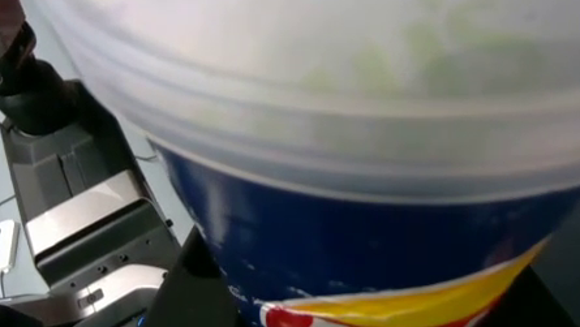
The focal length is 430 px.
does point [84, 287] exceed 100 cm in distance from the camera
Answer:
No
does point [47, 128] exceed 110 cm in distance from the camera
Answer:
No
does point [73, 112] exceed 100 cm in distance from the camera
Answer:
No
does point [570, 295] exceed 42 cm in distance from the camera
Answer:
No
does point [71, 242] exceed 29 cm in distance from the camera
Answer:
Yes
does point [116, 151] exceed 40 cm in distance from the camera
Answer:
Yes
